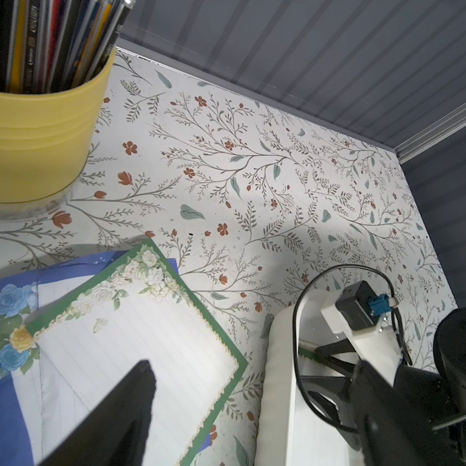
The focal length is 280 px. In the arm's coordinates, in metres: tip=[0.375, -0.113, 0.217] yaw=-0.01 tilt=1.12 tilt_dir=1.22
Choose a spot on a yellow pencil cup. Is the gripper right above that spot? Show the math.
Yellow pencil cup: at (2, 147)
Spot straight below the gripper: (117, 387)
Gap right in the image: about -0.108 m
Gap up in the image: about 0.102 m
Image right, in the arm's axes = (cos(yaw), sin(yaw)) = (cos(-0.01), sin(-0.01)) = (1.000, -0.010)
Image up, in the arm's axes = (-sin(yaw), cos(yaw)) = (0.010, 1.000)
Move = gap right * image right + gap up * image up = -0.108 * (1.000, -0.010) + 0.102 * (0.010, 1.000) = (-0.107, 0.103) m
Goal = tip + move = (0.375, -0.113) + (-0.107, 0.103) = (0.268, -0.010) m
Distance to move = sqrt((-0.107)^2 + 0.103^2) = 0.149 m
Lined up (within 0.02 m)? 0.149 >= 0.02, so no
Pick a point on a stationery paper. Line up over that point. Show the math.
Stationery paper: at (133, 316)
Spot straight below the gripper: (117, 387)
Gap right in the image: about -0.001 m
Gap up in the image: about 0.052 m
Image right, in the arm's axes = (cos(yaw), sin(yaw)) = (cos(-0.01), sin(-0.01)) = (1.000, -0.010)
Image up, in the arm's axes = (-sin(yaw), cos(yaw)) = (0.010, 1.000)
Move = gap right * image right + gap up * image up = -0.001 * (1.000, -0.010) + 0.052 * (0.010, 1.000) = (0.000, 0.052) m
Goal = tip + move = (0.375, -0.113) + (0.000, 0.052) = (0.375, -0.061) m
Distance to move = sqrt(0.000^2 + 0.052^2) = 0.052 m
Lined up before moving (within 0.02 m)? 0.052 >= 0.02, so no
